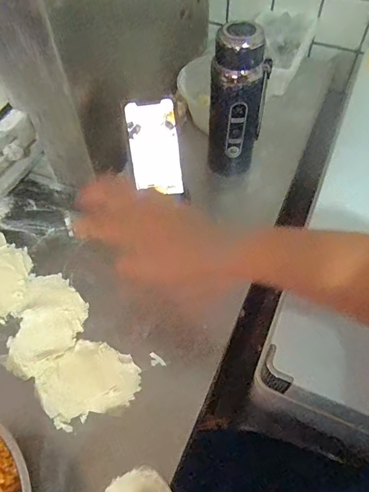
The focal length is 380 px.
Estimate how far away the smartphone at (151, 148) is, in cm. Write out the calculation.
Opposite edges: (150, 103), (162, 193)
True span across the view ≈ 12.6 cm
Span in the image = √((162 - 150)² + (193 - 103)²) = 91 px
Distance = focal length · true span / span in the image = 380 · 12.6 / 91 = 52.6 cm
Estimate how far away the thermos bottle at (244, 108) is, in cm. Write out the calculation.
Opposite edges: (249, 21), (224, 176)
True span across the view ≈ 22.7 cm
Span in the image = √((249 - 224)² + (176 - 21)²) = 157 px
Distance = focal length · true span / span in the image = 380 · 22.7 / 157 = 54.9 cm
